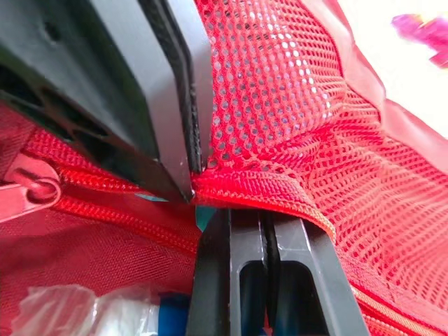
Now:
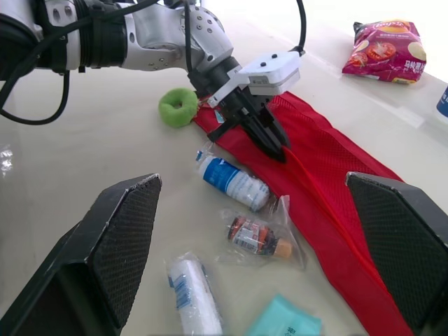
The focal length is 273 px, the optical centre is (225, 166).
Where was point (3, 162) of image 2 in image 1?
out of view
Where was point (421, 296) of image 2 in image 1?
on the gripper
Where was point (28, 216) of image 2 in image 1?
out of view
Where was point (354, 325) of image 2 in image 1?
out of view
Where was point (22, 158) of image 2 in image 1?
out of view
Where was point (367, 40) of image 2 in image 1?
out of view
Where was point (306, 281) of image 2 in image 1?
out of view
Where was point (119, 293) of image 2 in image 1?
on the gripper
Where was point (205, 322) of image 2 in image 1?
out of view
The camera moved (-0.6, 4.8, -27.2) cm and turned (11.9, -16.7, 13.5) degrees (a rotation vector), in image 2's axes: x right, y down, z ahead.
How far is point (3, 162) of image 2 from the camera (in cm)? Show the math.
Same point in image 1: out of view, so can't triangulate
Depth ≈ 33.3 cm
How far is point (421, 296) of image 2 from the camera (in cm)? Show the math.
Same point in image 1: it moves with the camera, so can't triangulate
Depth ≈ 6.4 cm
